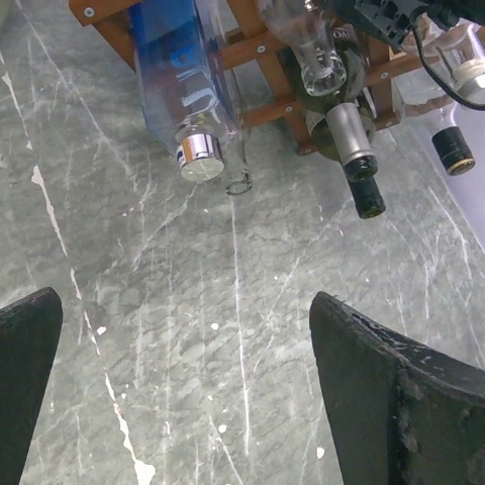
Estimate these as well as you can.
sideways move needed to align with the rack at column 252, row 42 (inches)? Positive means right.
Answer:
1.9
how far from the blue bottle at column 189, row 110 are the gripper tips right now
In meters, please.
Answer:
0.209
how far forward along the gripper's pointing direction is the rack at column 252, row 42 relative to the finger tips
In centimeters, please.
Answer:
30.7
